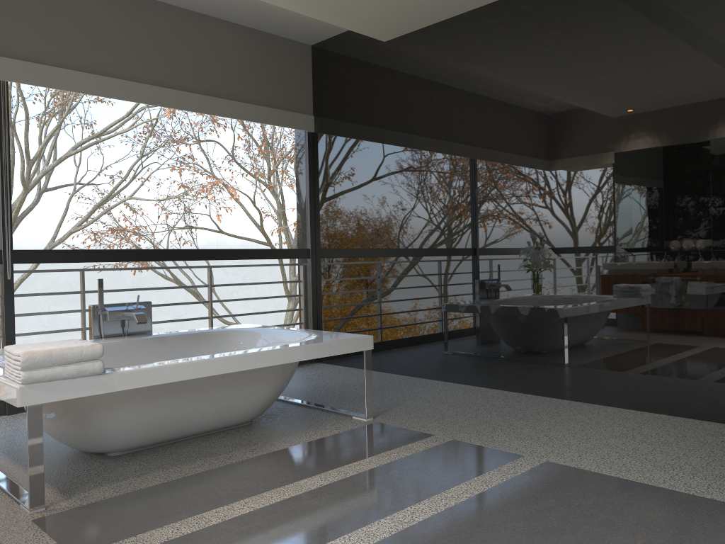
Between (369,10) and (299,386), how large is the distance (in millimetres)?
2857

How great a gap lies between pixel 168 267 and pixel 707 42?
629 centimetres

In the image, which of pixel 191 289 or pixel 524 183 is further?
pixel 191 289

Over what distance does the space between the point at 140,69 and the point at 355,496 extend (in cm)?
366

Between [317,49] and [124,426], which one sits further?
[317,49]

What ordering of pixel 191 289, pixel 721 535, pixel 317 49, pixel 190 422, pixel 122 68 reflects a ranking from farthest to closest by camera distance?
pixel 191 289, pixel 317 49, pixel 122 68, pixel 190 422, pixel 721 535

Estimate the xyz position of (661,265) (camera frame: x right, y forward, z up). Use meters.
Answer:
(1.77, 3.71, 0.00)

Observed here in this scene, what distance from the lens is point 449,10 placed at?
4.64m

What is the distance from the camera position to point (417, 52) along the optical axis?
5.01 metres

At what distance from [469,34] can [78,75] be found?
9.26ft

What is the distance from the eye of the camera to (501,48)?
4451 mm

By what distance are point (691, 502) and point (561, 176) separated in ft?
7.57

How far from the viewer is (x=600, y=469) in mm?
2789

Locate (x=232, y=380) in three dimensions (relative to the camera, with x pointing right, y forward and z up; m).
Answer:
(-0.69, 3.35, -0.61)

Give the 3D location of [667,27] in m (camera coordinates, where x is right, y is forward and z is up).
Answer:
(1.78, 3.66, 1.38)

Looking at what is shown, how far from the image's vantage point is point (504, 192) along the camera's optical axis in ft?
14.6

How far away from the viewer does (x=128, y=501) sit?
8.37ft

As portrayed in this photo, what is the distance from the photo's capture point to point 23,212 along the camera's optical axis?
16.3m

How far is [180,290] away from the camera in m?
6.53

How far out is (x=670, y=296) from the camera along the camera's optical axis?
368 centimetres

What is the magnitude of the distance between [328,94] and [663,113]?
9.90 feet

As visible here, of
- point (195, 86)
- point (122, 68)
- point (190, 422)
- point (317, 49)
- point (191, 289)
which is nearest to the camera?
point (190, 422)
